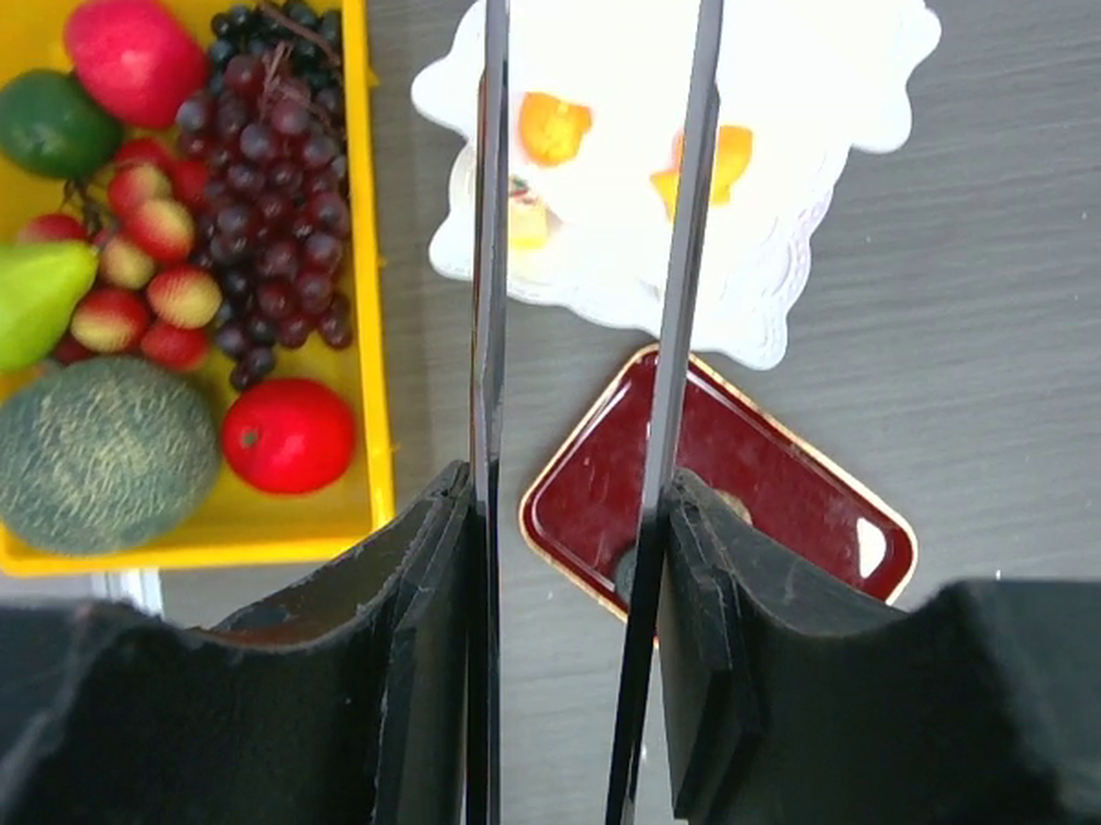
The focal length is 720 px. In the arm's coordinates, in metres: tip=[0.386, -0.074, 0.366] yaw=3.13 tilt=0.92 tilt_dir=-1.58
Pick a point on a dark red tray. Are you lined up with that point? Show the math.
Dark red tray: pixel (580, 508)
Going straight down, the gripper lands at: (576, 438)
Error right in the picture: about 0.003 m
Error up in the picture: about -0.049 m
Picture right, in the arm's axes = (cos(yaw), sin(yaw)) = (cos(3.13), sin(3.13)) = (-1.000, 0.012)
Picture up, in the arm's axes = (-sin(yaw), cos(yaw)) = (-0.012, -1.000)
Move = error right * picture right + error up * picture up = 0.003 * (-1.000, 0.012) + (-0.049) * (-0.012, -1.000) = (-0.002, 0.049) m
Goal = tip + move = (0.386, -0.074) + (-0.002, 0.049) = (0.384, -0.025) m
Distance to move = sqrt((-0.002)^2 + 0.049^2) = 0.049 m
Lined up (within 0.02 m)? 0.049 >= 0.02, so no
